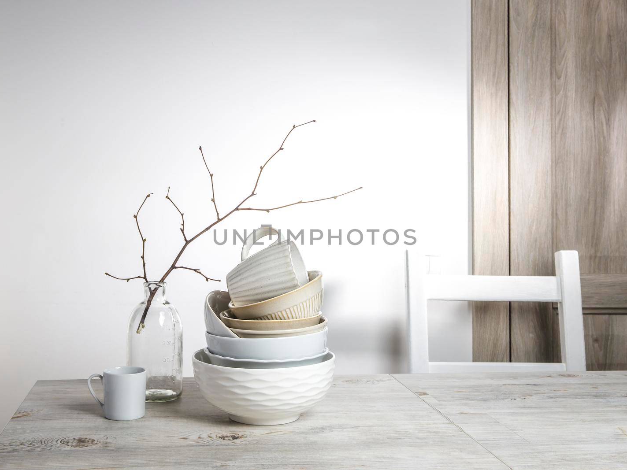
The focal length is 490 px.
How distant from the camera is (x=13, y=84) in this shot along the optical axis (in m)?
1.54

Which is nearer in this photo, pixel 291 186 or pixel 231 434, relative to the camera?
pixel 231 434

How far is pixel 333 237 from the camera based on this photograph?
167 centimetres

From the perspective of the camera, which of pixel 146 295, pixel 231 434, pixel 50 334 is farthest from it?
pixel 50 334

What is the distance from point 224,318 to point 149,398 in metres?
0.24

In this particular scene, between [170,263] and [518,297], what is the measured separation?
1072mm

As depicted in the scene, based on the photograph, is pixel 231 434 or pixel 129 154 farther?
pixel 129 154

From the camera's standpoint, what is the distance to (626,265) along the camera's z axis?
68.8 inches

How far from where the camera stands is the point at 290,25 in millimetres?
1650

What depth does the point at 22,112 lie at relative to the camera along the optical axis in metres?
1.55

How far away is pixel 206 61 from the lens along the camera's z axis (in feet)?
5.31

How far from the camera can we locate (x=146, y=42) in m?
1.60

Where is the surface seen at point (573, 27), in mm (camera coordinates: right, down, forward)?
(919, -736, 1741)

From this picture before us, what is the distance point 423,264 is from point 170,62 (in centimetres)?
103

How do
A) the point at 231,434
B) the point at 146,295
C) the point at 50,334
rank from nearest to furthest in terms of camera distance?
the point at 231,434
the point at 146,295
the point at 50,334

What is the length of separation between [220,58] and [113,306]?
0.88 metres

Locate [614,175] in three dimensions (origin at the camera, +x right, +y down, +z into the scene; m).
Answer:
(1.08, -0.21, 1.75)

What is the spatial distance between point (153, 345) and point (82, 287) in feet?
2.68

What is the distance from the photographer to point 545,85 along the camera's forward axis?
1.73 metres

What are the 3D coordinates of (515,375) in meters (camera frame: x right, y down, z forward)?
(0.45, 0.31, 1.10)

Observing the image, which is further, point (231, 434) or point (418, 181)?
point (418, 181)

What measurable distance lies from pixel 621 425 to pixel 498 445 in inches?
9.6

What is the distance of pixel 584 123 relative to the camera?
175 cm
